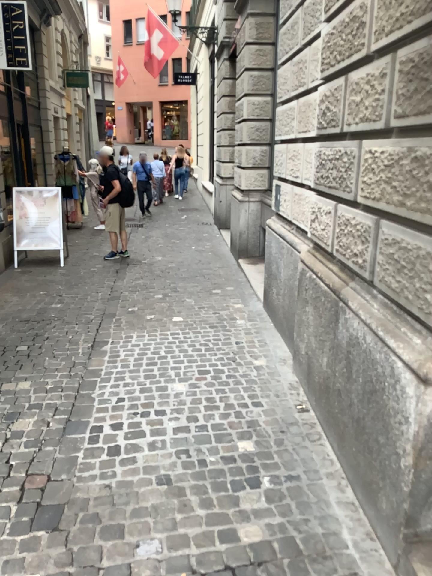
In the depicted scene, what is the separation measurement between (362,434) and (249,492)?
0.58 metres

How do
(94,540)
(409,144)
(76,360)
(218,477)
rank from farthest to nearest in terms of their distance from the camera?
(76,360), (218,477), (94,540), (409,144)

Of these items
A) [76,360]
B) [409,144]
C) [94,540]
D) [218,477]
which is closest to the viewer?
[409,144]

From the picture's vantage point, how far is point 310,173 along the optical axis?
312 centimetres

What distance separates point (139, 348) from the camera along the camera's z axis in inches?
150

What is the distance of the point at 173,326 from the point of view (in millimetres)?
4316

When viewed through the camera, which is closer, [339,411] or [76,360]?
[339,411]

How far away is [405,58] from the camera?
65.8 inches

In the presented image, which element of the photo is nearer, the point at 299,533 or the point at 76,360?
the point at 299,533

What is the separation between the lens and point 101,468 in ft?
7.70

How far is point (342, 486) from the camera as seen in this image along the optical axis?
2166 millimetres

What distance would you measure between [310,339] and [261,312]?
1696 millimetres

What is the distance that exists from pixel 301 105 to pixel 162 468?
2.58 meters

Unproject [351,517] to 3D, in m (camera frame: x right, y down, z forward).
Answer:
(0.57, 0.99, 1.98)

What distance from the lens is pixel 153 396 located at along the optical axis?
10.0 feet

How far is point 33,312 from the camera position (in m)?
4.70

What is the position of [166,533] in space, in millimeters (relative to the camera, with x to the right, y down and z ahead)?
(-198, 1025, 1925)

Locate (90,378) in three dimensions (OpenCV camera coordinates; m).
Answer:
(-0.88, 0.68, 3.31)

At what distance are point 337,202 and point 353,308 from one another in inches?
24.4

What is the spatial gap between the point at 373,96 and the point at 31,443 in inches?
94.4

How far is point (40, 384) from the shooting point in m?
3.22

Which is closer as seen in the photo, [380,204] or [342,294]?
[380,204]

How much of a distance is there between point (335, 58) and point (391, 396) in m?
1.76
